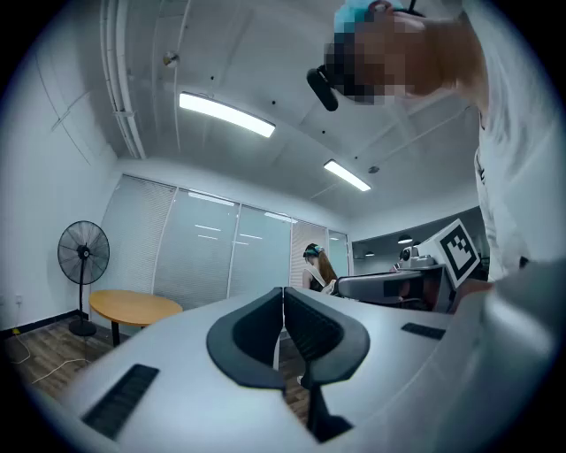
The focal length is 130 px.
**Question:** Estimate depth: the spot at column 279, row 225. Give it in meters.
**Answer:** 2.601m

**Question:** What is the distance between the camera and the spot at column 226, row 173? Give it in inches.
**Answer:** 90.3in

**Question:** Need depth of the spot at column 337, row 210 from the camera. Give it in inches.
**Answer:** 149.1in

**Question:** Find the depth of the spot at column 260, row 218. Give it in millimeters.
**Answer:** 2423mm

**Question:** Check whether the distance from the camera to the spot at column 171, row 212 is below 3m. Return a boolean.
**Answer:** True

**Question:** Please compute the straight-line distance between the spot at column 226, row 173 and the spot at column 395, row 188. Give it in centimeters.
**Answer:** 398.4cm

